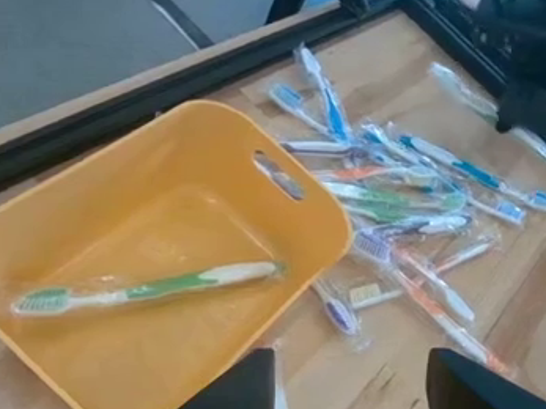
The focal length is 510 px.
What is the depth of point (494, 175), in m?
0.554
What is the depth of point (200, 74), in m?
0.445
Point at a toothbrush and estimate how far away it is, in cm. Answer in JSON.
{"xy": [49, 301], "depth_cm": 29.3}
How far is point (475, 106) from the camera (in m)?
0.604
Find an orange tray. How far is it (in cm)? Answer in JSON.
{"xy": [169, 208], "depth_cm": 38.3}
